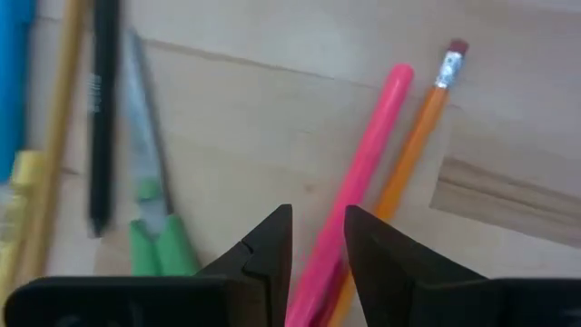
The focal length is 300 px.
TCP to the pencil located at (x=430, y=112) along tool axis = 3 cm
L/R offset from the jaws to the pencil located at (x=430, y=112) = 5 cm to the right
distance from fingertips to the green scissors = 8 cm
fingertip-to-pink pen displacement = 0 cm to the right, 3 cm down, 1 cm forward
gripper line to the pencil located at (x=430, y=112), vertical (wrist cam) = 3 cm up
